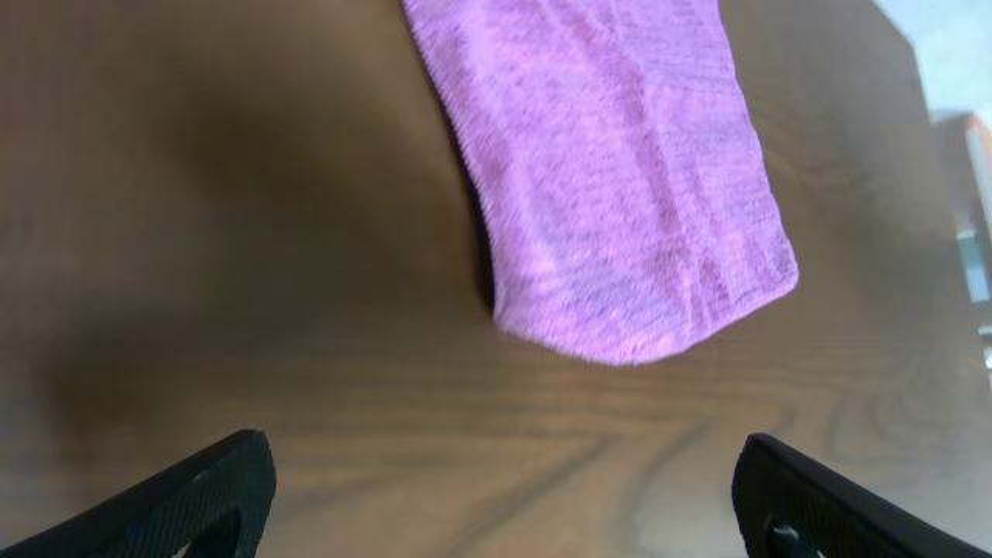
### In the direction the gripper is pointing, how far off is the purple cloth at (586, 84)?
22.2 centimetres

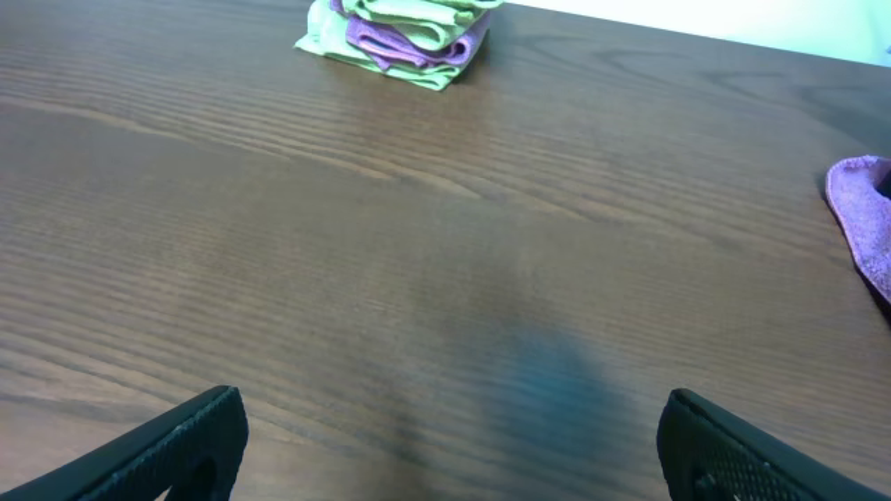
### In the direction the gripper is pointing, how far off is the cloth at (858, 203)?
24.5 centimetres

